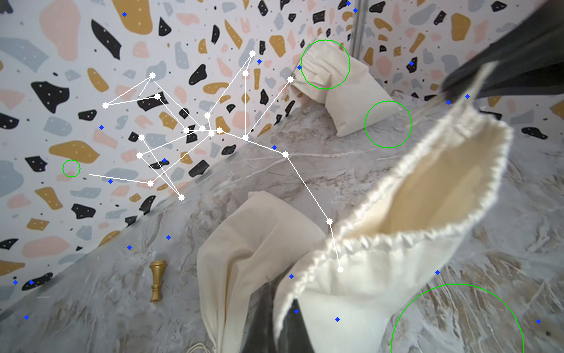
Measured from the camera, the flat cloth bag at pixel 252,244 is 31.2cm away.
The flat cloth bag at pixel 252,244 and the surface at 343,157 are 32.1cm apart.
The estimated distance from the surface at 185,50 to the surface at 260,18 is 18.9cm.
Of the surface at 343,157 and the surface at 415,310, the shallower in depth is the surface at 415,310.
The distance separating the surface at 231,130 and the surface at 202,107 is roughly 10.2cm.
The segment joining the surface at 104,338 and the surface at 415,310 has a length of 51.6cm.
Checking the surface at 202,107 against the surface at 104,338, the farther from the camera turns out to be the surface at 202,107.
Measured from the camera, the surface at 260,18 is 45.0cm away.
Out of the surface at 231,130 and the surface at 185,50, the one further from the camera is the surface at 231,130.
